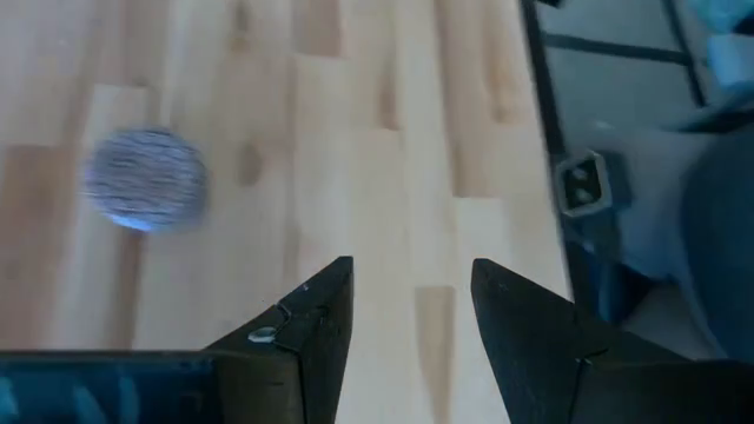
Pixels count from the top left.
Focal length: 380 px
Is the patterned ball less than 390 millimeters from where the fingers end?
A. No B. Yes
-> B
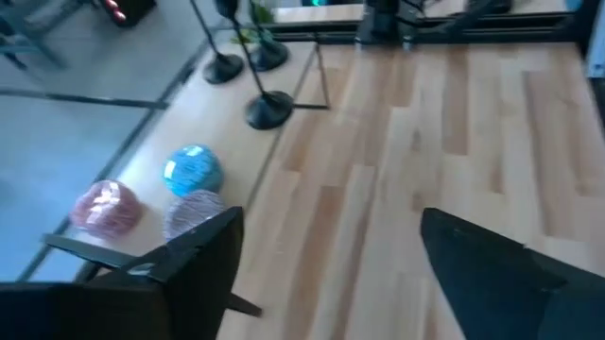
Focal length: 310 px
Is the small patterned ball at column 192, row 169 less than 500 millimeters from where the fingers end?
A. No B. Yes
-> B
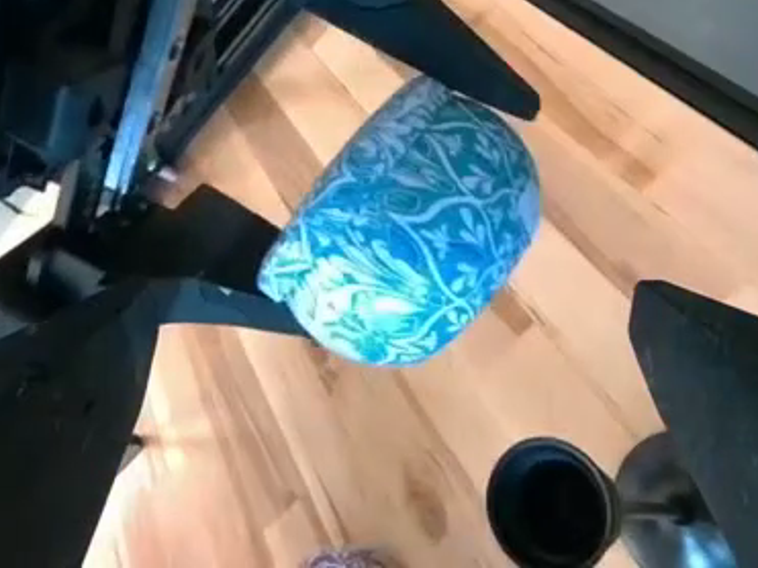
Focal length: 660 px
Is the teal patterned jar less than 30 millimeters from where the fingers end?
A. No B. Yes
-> B
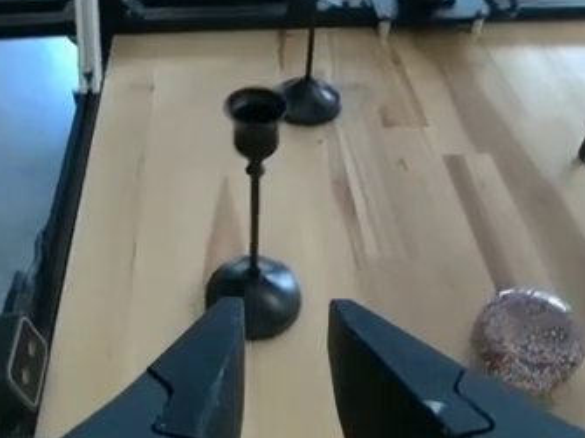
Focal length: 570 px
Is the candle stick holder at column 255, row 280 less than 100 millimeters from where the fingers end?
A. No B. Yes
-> A
